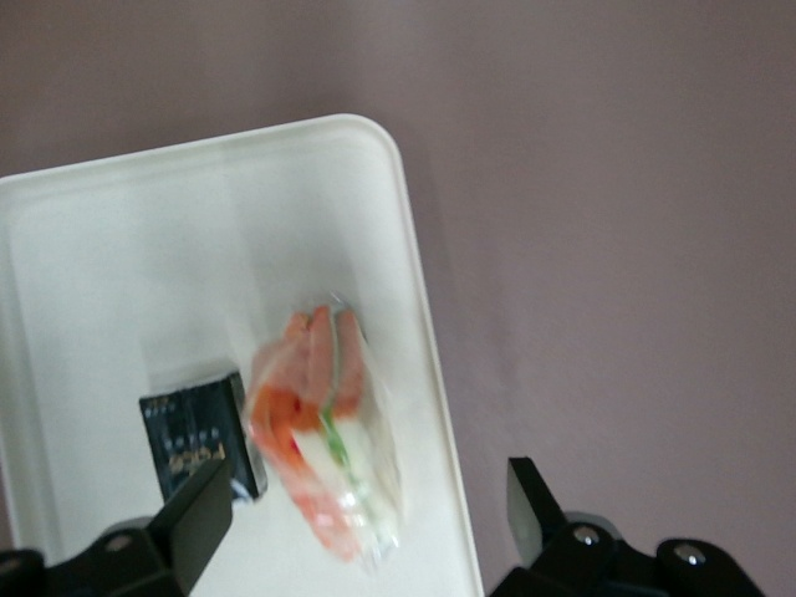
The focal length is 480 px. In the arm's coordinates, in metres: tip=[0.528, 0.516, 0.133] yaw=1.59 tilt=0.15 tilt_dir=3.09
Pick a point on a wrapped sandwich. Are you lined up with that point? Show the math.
Wrapped sandwich: pixel (326, 429)
Going straight down, the gripper lands at: (387, 390)
Error right in the picture ≈ -0.021 m
Error up in the picture ≈ 0.002 m
Picture right, in the arm's axes = (cos(yaw), sin(yaw)) = (cos(1.59), sin(1.59)) = (-0.019, 1.000)
Picture up, in the arm's axes = (-sin(yaw), cos(yaw)) = (-1.000, -0.019)
Move = error right * picture right + error up * picture up = -0.021 * (-0.019, 1.000) + 0.002 * (-1.000, -0.019) = (-0.002, -0.021) m
Goal = tip + move = (0.528, 0.516) + (-0.002, -0.021) = (0.526, 0.495) m
Distance to move = sqrt((-0.002)^2 + (-0.021)^2) = 0.021 m
Lined up (within 0.02 m)? 0.021 >= 0.02, so no
